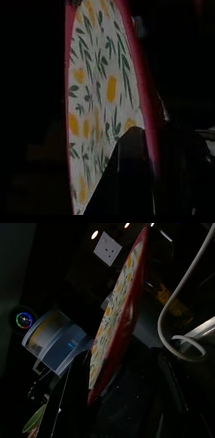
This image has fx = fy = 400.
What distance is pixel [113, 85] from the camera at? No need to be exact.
15 centimeters or so.
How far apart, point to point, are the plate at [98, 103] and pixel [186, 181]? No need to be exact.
Straight line: 11 centimeters.
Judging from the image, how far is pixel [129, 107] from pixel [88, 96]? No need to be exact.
Close to 6 centimeters.
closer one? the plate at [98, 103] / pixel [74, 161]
It looks like the plate at [98, 103] is nearer.
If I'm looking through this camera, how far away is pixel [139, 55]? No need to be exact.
That's 10 centimeters.
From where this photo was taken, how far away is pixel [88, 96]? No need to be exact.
Maybe 19 centimeters.
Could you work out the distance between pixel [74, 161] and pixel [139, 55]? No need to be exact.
I'd say 13 centimeters.
